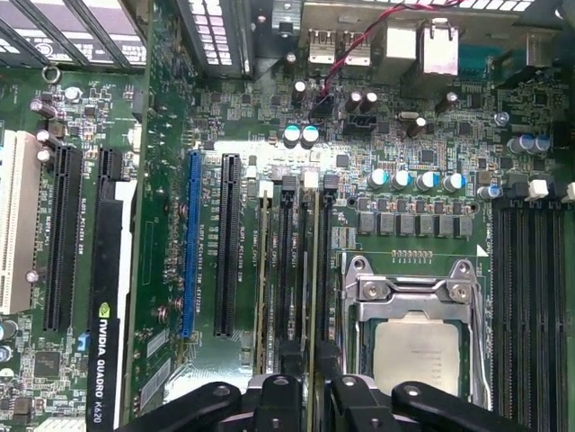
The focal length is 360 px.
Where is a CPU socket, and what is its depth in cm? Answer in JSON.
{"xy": [417, 341], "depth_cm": 17.5}
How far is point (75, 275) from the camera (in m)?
0.18
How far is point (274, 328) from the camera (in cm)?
17.7
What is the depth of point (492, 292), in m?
0.19
